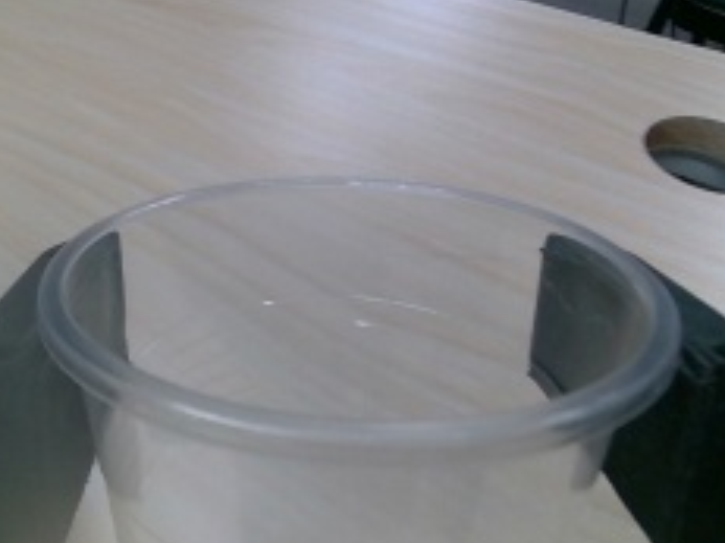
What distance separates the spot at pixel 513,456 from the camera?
6.8 cm
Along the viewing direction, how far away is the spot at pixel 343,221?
13.7 cm
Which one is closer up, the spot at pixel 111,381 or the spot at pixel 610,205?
the spot at pixel 111,381
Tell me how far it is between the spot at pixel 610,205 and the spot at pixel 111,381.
23.8 cm
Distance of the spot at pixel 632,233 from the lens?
26.0 cm
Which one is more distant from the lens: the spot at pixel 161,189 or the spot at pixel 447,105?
the spot at pixel 447,105
